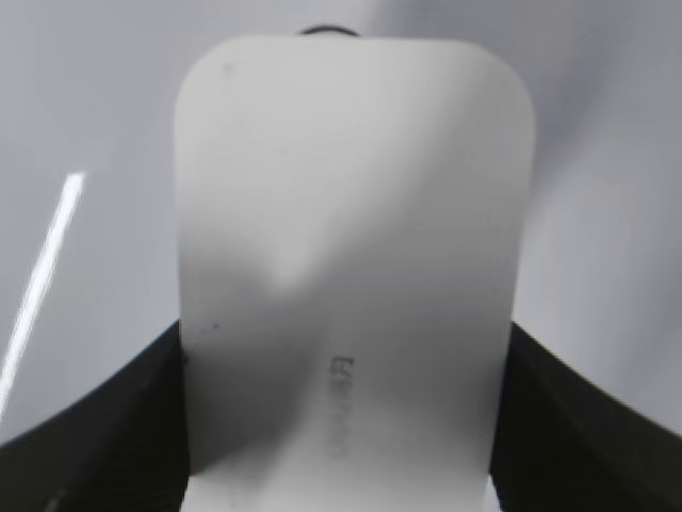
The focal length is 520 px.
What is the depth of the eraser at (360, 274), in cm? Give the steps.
Actual size ≈ 6.3 cm
Edge pixels: (179, 274), (515, 274)
Size in pixels = 515 - 179 = 336 px
Distance from the camera = focal length * actual size / size in pixels = 520 * 6.3 / 336 = 9.8 cm
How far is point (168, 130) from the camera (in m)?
0.244
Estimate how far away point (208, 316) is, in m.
0.101
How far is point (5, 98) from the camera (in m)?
0.254
